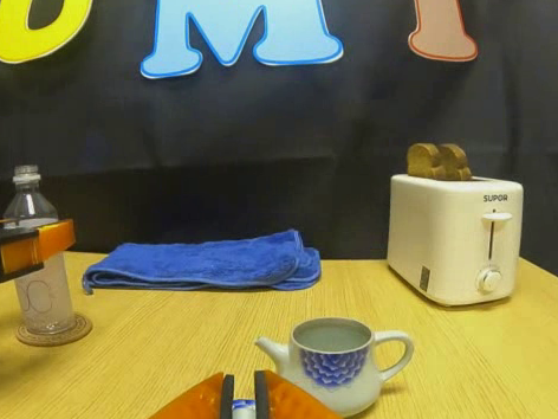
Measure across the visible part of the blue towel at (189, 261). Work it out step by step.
Physical size ≈ 34.5 cm
Opposite edges: (95, 263), (319, 259)
Size in the image = √((319 − 95)² + (263 − 259)²) = 224 px
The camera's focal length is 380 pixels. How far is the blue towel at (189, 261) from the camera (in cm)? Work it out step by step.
Depth = focal length × physical size / size in the image = 380 × 34.5 / 224 = 58.5 cm
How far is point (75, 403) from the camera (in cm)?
24.4
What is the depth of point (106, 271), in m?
0.521
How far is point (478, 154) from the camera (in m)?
0.579
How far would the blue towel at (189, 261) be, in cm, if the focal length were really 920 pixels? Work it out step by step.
Depth = focal length × physical size / size in the image = 920 × 34.5 / 224 = 141.7 cm
